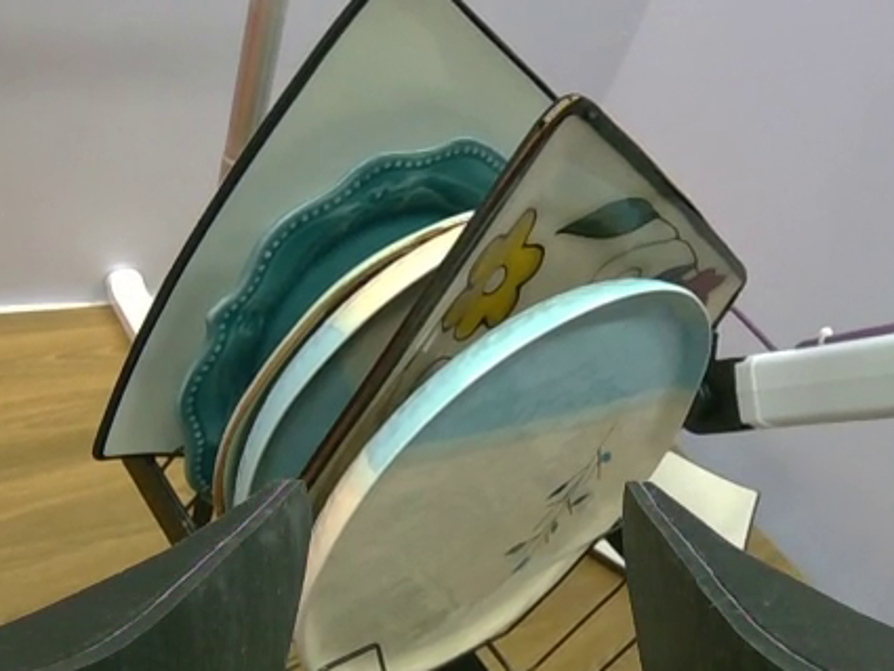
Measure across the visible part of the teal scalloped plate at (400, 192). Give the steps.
Real size ≈ 13.7 cm
Opposite edges: (182, 416), (440, 146)
Size in the image = √((440 - 182)² + (416 - 146)²) = 373 px
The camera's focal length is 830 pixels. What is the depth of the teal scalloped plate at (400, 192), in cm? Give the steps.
Distance = focal length × real size / size in the image = 830 × 13.7 / 373 = 30.5 cm
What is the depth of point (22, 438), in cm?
62.0
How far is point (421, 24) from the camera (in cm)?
28.2
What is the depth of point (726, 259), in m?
0.37
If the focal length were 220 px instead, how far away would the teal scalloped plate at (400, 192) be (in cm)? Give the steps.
Distance = focal length × real size / size in the image = 220 × 13.7 / 373 = 8.1 cm
